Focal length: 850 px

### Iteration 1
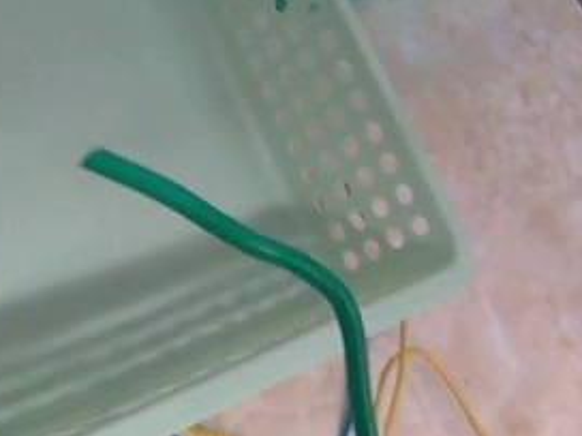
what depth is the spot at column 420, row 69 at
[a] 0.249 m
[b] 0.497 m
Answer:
[b] 0.497 m
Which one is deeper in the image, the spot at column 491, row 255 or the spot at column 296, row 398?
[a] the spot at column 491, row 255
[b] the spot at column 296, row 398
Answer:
[a] the spot at column 491, row 255
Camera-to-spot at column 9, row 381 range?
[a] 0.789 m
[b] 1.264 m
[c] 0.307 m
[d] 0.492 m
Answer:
[c] 0.307 m

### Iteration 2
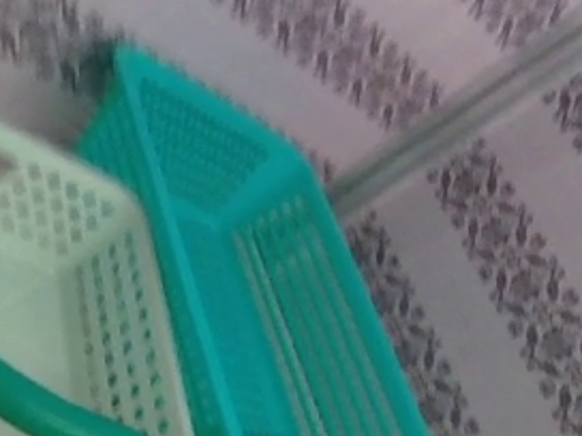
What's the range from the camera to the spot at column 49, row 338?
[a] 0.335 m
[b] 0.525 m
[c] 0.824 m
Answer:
[b] 0.525 m
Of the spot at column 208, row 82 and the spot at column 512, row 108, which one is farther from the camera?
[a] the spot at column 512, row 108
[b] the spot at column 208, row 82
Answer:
[a] the spot at column 512, row 108
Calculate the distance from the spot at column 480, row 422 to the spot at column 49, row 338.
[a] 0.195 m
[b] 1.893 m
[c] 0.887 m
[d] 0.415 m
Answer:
[d] 0.415 m

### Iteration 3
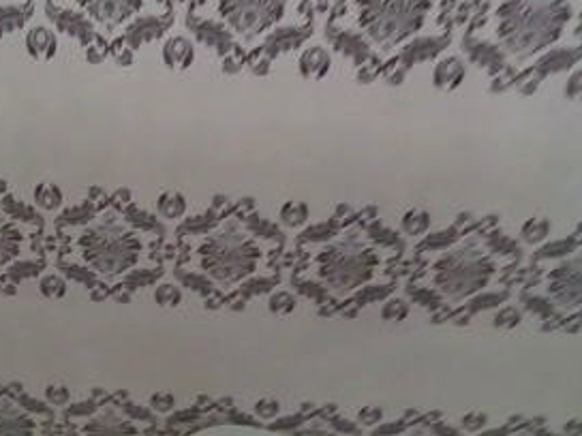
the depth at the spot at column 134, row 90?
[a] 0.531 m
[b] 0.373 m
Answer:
[b] 0.373 m
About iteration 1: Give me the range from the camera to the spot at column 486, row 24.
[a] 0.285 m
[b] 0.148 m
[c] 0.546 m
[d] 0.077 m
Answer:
[c] 0.546 m
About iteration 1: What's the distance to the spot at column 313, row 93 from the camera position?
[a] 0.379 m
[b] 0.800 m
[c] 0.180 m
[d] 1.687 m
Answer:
[a] 0.379 m

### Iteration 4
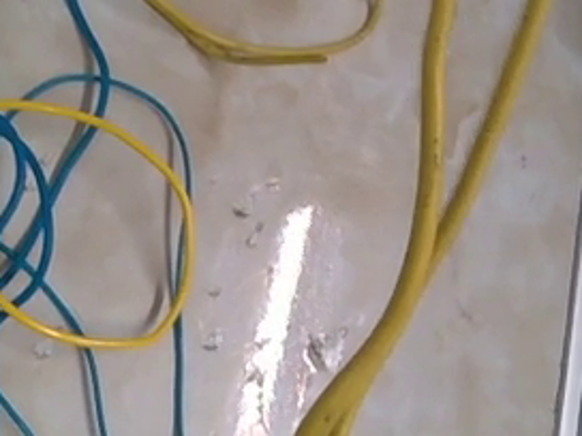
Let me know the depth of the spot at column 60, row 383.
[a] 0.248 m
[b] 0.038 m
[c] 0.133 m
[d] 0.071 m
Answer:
[a] 0.248 m
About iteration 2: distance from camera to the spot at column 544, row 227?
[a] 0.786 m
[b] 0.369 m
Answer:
[a] 0.786 m

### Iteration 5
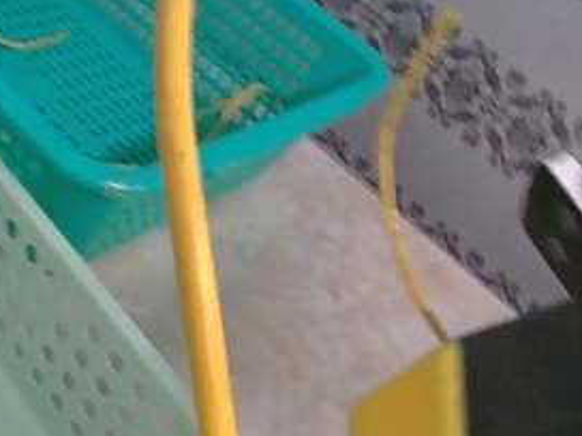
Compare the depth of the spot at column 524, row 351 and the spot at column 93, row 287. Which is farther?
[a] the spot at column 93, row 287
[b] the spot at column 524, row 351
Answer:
[a] the spot at column 93, row 287
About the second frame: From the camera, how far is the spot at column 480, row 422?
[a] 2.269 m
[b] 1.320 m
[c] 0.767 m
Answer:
[c] 0.767 m
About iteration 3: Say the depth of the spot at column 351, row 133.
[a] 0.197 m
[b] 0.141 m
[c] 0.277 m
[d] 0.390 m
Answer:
[d] 0.390 m
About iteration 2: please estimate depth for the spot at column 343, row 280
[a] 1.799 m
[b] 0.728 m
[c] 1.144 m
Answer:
[b] 0.728 m
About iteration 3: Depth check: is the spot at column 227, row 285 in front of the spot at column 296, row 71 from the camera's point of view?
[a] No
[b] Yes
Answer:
[a] No
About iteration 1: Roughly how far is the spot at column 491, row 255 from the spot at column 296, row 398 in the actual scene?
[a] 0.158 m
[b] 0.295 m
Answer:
[a] 0.158 m
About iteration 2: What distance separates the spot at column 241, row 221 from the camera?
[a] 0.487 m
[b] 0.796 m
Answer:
[b] 0.796 m
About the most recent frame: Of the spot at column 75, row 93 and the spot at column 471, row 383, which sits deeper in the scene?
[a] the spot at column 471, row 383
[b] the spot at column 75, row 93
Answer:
[b] the spot at column 75, row 93
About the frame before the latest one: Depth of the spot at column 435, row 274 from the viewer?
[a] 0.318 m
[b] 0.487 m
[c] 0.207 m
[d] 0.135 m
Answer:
[a] 0.318 m
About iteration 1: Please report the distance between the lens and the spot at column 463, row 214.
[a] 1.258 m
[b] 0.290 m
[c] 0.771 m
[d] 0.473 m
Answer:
[d] 0.473 m
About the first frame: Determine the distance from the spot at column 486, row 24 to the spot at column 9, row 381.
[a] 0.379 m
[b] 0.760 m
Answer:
[a] 0.379 m
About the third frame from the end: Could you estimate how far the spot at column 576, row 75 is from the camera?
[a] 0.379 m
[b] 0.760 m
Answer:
[a] 0.379 m
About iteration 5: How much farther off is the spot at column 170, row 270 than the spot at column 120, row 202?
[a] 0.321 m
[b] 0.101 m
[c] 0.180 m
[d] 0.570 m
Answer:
[b] 0.101 m
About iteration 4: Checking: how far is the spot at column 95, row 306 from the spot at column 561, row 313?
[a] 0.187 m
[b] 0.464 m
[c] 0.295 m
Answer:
[a] 0.187 m
